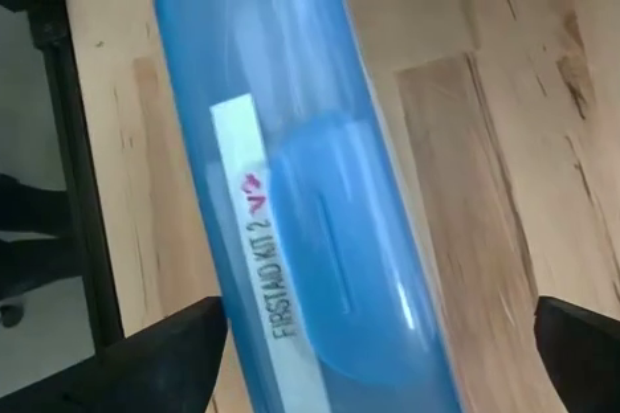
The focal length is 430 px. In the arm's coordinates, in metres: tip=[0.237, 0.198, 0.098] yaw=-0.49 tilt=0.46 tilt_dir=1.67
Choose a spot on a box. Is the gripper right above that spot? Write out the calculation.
Box: pixel (310, 199)
Going straight down, the gripper lands at: (388, 312)
Error right in the image ~ -0.009 m
Error up in the image ~ 0.026 m
Image right, in the arm's axes = (cos(yaw), sin(yaw)) = (cos(-0.49), sin(-0.49)) = (0.882, -0.471)
Image up, in the arm's axes = (-sin(yaw), cos(yaw)) = (0.471, 0.882)
Move = error right * image right + error up * image up = -0.009 * (0.882, -0.471) + 0.026 * (0.471, 0.882) = (0.004, 0.027) m
Target = tip + move = (0.237, 0.198) + (0.004, 0.027) = (0.241, 0.225) m
Length of the move = sqrt(0.004**2 + 0.027**2) = 0.027 m
Lined up (within 0.02 m)? 0.027 >= 0.02, so no
